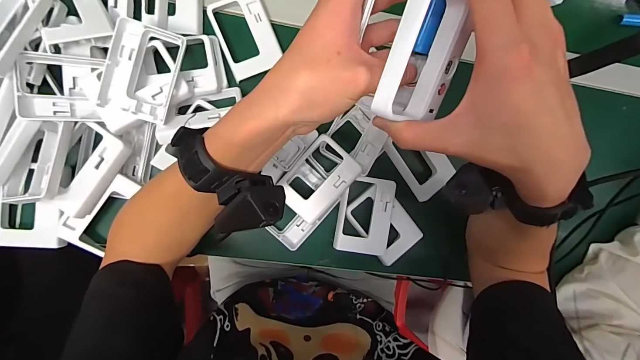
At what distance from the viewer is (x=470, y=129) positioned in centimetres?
18.8

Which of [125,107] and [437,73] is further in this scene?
[125,107]

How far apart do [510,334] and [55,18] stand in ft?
1.894

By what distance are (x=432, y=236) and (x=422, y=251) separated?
0.025 metres

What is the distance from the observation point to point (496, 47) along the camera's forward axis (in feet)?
0.533

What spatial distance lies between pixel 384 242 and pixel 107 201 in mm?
321

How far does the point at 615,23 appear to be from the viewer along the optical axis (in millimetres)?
453

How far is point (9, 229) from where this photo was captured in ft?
1.127

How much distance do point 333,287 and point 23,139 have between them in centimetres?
43.1

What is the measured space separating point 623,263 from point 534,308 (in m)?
0.197

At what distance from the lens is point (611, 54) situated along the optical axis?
0.368m

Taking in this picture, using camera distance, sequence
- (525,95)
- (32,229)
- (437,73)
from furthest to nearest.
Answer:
(32,229)
(437,73)
(525,95)

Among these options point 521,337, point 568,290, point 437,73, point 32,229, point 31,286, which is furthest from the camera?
point 31,286

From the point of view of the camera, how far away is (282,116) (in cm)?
19.4

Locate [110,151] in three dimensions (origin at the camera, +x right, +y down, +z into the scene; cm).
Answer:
(-22.3, -3.0, 33.2)

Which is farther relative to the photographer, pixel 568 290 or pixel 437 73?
pixel 568 290

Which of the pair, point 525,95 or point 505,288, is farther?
point 505,288

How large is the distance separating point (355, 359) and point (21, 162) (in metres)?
0.426

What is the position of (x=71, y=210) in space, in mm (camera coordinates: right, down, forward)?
(-263, 32, 329)

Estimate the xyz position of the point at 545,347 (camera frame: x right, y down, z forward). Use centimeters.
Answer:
(21.5, 16.0, 29.8)

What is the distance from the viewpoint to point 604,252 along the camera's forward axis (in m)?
0.426

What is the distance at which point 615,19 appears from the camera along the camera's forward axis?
0.457m

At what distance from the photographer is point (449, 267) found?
0.401m
